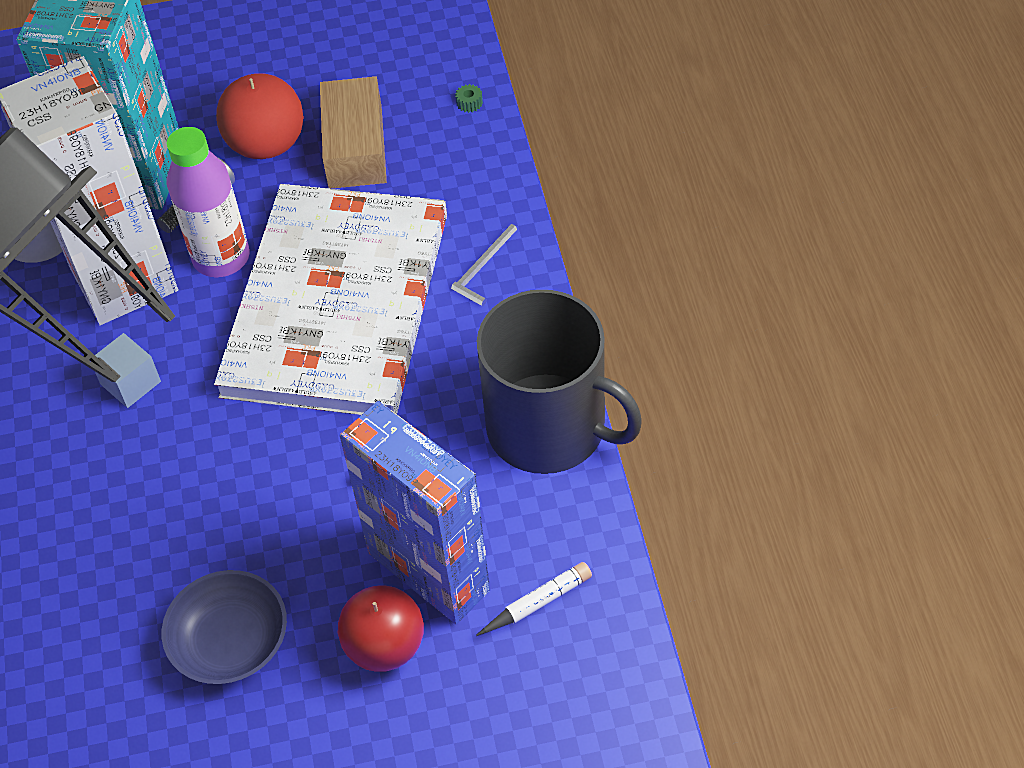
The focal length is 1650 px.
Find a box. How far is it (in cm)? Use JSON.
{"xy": [98, 141], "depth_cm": 120.9}
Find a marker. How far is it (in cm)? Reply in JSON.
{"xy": [540, 597], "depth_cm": 118.0}
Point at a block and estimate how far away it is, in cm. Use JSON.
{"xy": [130, 369], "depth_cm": 128.4}
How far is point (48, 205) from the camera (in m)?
0.958
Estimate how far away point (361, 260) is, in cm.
135.5
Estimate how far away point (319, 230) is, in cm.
137.5
